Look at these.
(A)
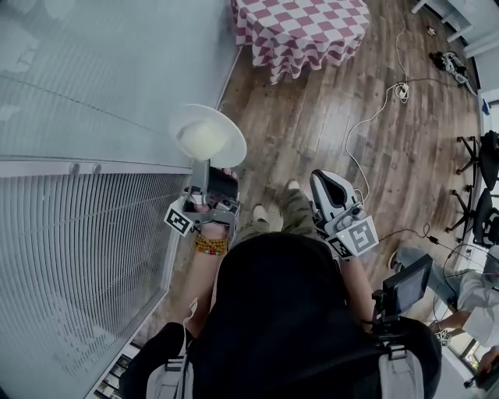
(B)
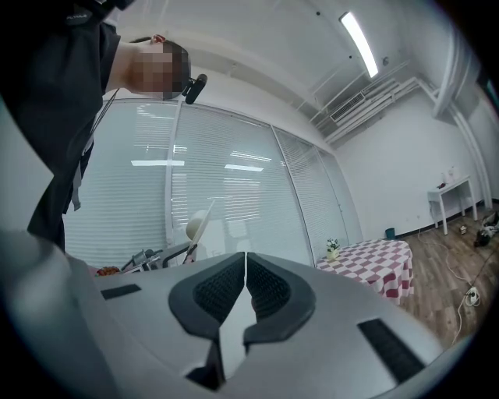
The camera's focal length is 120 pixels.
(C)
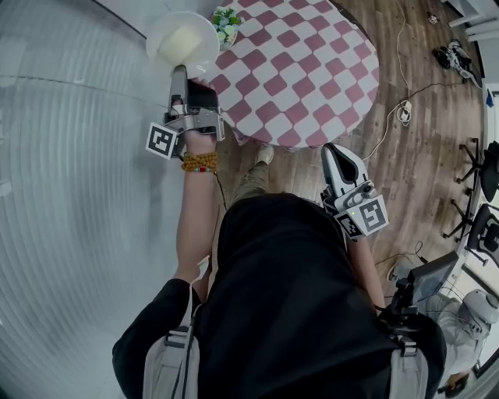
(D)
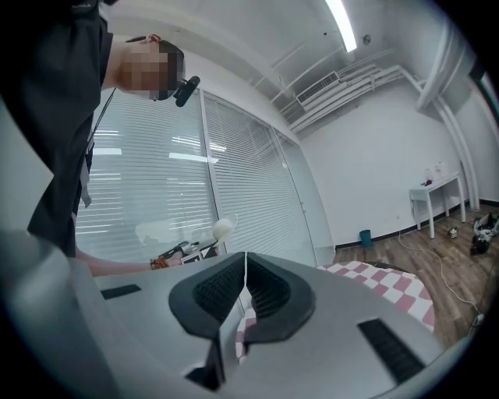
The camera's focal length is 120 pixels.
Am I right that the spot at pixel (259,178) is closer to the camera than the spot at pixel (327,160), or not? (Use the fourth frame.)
yes

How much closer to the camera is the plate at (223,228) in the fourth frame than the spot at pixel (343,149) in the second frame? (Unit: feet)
6.6

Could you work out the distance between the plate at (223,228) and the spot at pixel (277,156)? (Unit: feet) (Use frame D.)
4.0

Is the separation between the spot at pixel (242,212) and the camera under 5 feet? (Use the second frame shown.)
yes

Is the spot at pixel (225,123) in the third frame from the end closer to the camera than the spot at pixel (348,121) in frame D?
yes

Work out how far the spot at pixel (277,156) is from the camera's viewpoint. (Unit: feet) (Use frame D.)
4.5

